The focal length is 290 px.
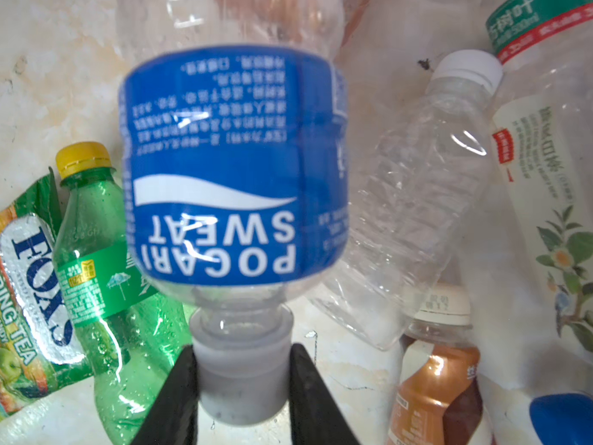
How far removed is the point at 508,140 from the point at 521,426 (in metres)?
0.162

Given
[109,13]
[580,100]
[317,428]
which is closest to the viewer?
[317,428]

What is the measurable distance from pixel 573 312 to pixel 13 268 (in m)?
0.314

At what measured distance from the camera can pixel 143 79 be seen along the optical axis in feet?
0.176

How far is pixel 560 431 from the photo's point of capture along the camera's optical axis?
18.0 centimetres

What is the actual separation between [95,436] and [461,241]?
0.930ft

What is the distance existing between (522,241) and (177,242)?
22.0 cm

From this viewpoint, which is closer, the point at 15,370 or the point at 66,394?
the point at 15,370

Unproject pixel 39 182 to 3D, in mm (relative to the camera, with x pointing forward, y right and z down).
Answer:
(171, -180, -25)

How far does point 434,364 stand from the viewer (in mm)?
172

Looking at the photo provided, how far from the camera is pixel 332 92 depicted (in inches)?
2.53

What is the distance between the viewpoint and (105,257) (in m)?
0.137

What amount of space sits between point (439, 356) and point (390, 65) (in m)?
0.163

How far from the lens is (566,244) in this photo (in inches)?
6.45

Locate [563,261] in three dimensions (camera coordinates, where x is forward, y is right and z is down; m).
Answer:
(0.167, 0.125, 0.016)

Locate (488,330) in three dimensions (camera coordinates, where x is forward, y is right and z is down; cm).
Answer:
(21.0, 11.5, 6.0)

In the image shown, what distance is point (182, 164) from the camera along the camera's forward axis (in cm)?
5.4

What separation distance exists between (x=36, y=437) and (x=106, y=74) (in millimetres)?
261

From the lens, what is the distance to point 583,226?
0.507 ft

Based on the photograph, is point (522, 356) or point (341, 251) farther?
point (522, 356)

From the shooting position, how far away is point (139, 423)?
0.151 m

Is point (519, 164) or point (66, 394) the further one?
point (66, 394)

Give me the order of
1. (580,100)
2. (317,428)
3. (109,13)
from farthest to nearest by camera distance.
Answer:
(109,13), (580,100), (317,428)
